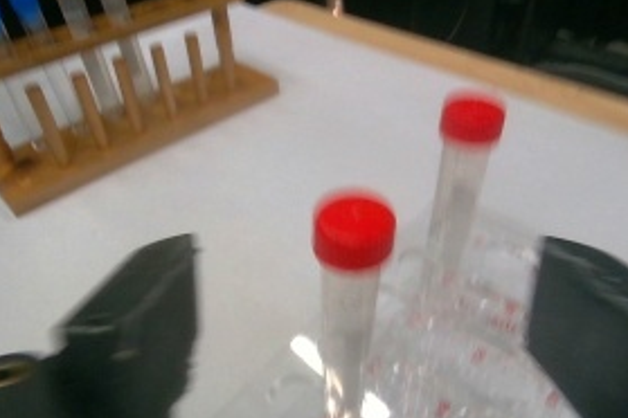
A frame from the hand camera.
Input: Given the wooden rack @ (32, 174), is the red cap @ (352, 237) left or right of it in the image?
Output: right
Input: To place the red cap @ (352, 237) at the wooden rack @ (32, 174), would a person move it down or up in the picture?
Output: up
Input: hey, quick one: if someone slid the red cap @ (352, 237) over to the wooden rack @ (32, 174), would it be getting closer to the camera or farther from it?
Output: farther
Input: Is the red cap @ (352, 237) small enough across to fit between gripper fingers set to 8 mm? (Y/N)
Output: N
